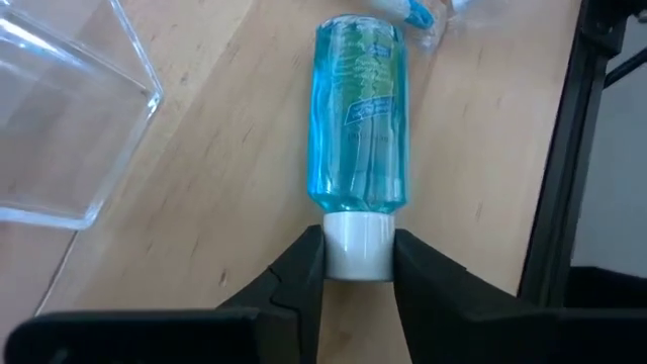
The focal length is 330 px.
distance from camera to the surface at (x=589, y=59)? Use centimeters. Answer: The surface at (x=589, y=59) sits about 16.3cm away.
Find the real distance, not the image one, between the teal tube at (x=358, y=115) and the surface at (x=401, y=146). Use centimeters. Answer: 1.8cm
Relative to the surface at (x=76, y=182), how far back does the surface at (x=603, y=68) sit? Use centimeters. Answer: Just about 6.2cm.
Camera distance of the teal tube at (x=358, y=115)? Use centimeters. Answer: Its depth is about 10.5cm.
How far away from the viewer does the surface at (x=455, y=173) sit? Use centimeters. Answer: Its depth is about 13.2cm.
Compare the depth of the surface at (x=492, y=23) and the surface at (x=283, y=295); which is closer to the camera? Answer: It looks like the surface at (x=283, y=295) is nearer.
